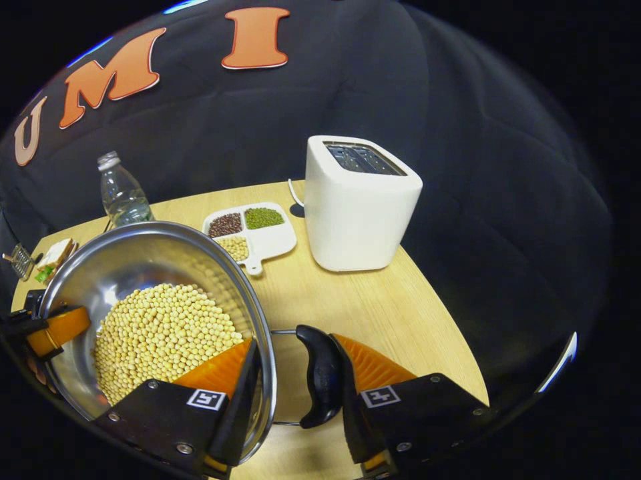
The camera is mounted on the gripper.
(1) How far off is the pot seen at (141,259) from whoever took this picture? (Unit: inches)
Solution: Roughly 6 inches.
(2) Next: point (360,223) or point (218,293), which is closer to the camera?
Solution: Point (218,293).
(3) Give me the depth of point (123,163). (Unit: inches)
Solution: Roughly 14 inches.
(4) What is the Euclidean distance between point (344,227) and point (123,163)? (Unit: inches)
Solution: Roughly 24 inches.
(5) Tell me the distance from the viewpoint to the white toaster seen at (358,199). (Unit: inches)
Solution: Roughly 8 inches.
(6) What distance separates point (109,213) from the camera? (Unit: inches)
Solution: Roughly 6 inches.
(7) Estimate the distance between the camera and point (283,325). (Unit: inches)
Solution: Roughly 8 inches.
(8) What's the range from the camera to point (344,227)? (Unit: inches)
Solution: Roughly 9 inches.
